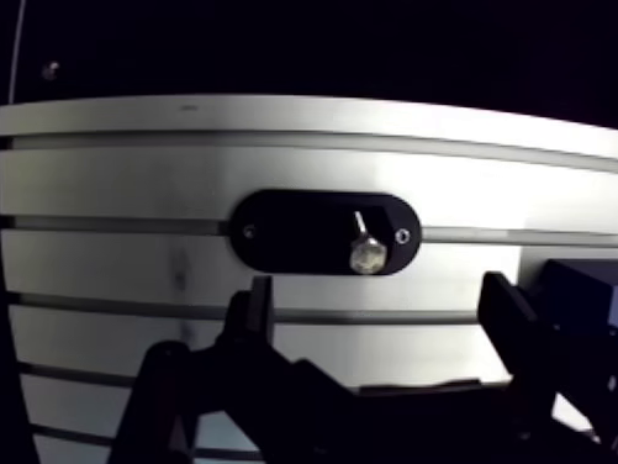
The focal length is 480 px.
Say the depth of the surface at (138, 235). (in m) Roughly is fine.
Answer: About 0.26 m.
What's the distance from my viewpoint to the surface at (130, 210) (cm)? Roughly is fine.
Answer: About 26 cm.
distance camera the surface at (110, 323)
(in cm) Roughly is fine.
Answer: About 27 cm.
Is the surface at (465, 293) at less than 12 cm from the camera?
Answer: No.
